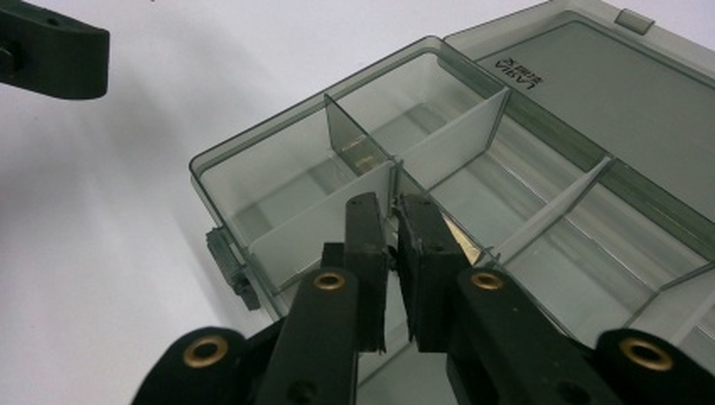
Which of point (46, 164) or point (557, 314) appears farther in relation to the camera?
point (46, 164)

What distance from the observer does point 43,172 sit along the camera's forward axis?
198mm

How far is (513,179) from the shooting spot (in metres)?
0.18

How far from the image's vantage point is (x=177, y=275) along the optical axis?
6.41 inches

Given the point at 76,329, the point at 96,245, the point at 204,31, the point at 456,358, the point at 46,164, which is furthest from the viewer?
the point at 204,31

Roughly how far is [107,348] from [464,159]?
177mm

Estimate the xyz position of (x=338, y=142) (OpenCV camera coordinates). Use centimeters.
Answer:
(-0.9, -2.9, 17.8)

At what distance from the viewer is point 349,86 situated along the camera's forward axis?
6.55 inches

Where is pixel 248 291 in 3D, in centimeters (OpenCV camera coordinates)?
(-4.0, 3.3, 13.4)

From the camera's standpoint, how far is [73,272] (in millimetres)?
166

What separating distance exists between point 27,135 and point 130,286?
0.13 metres

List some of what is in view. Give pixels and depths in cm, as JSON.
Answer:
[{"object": "tray", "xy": [253, 144], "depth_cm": 15.3}, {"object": "thin divider", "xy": [358, 144], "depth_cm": 15.7}]

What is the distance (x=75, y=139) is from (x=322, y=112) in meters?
0.15

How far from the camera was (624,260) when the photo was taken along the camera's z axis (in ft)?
0.51

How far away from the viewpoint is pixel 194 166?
141mm

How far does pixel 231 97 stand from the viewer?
8.77 inches

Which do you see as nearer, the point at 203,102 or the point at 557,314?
the point at 557,314

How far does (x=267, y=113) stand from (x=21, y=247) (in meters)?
0.14
